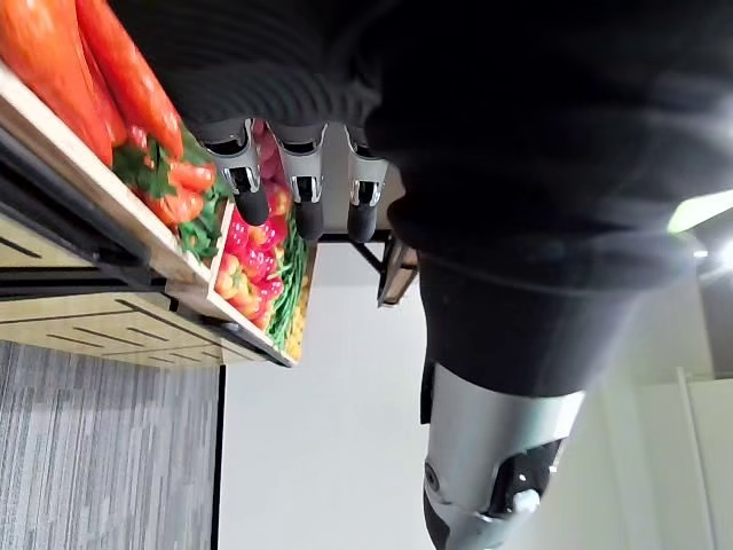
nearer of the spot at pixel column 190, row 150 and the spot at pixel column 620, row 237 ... The spot at pixel column 620, row 237
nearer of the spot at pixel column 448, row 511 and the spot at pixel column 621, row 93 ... The spot at pixel column 621, row 93
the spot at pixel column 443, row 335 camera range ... 8.8 cm
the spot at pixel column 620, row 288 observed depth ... 6.8 cm
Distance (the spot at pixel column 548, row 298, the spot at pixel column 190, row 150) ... 39.8 cm
